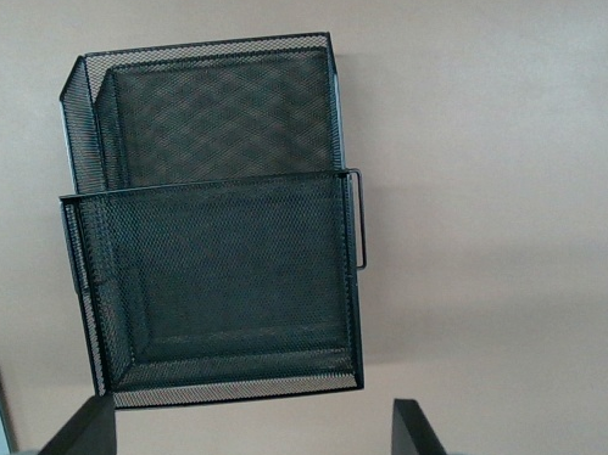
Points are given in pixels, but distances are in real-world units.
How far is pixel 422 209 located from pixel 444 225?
3.3 cm

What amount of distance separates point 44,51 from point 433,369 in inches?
23.18

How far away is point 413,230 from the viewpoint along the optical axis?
55.9 centimetres

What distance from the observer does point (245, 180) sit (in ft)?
1.341

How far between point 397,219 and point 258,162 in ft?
0.574

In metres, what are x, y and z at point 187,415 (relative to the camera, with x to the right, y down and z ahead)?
(-0.148, 0.238, 0.584)

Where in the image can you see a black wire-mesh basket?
[212,183]

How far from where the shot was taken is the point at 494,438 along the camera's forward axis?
59.9 cm

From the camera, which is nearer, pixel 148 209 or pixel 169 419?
pixel 148 209

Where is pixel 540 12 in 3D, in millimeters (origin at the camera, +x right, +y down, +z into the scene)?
(260, -237, 529)

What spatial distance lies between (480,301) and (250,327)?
0.280m

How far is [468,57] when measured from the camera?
1.750 feet

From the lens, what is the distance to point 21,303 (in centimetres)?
55.8

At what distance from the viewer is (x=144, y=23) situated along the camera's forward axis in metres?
0.519

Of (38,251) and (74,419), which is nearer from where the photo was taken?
(74,419)

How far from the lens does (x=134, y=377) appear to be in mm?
469

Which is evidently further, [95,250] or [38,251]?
[38,251]

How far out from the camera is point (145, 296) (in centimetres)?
55.3
